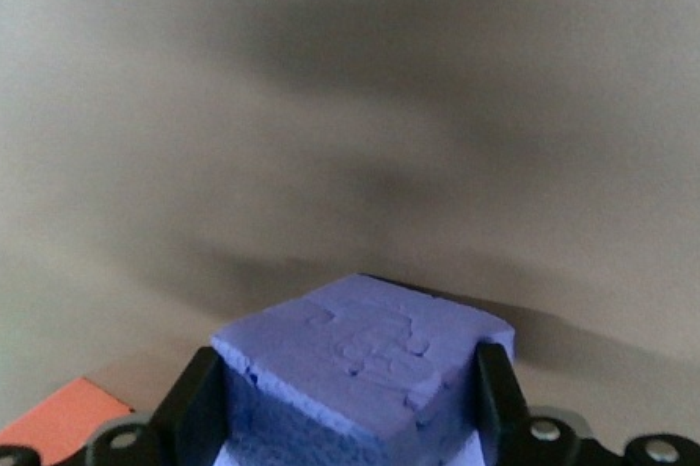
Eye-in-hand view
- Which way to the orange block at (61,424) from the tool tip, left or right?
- left
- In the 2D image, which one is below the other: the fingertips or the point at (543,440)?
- the point at (543,440)
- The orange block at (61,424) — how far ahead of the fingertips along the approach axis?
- 7.3 centimetres
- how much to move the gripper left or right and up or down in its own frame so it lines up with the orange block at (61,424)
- 12.1 centimetres left, 6.2 centimetres down
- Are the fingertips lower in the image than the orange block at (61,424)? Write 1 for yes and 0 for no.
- 0
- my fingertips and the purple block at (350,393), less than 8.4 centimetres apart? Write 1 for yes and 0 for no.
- 1
